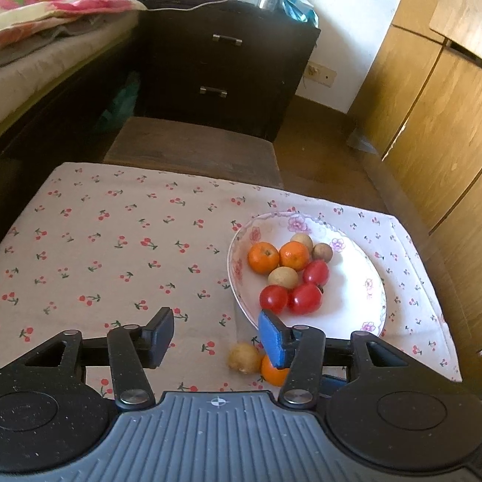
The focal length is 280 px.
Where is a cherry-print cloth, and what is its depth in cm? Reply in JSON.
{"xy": [108, 245], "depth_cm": 27.4}
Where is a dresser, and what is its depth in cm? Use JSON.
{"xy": [225, 66], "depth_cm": 75.8}
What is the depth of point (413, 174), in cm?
79.9
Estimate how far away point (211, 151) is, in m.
0.431
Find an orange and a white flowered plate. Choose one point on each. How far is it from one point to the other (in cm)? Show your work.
Orange: pixel (263, 255), depth: about 27.5 cm
White flowered plate: pixel (353, 305), depth: about 28.3 cm
Offset in the image plane: about 12.2 cm
Depth offset = 28.3 - 27.5 = 0.8 cm
Total distance = sqrt(offset in the image plane^2 + depth offset^2) = sqrt(12.2^2 + 0.8^2) = 12.2 cm
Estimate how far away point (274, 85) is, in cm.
81.2
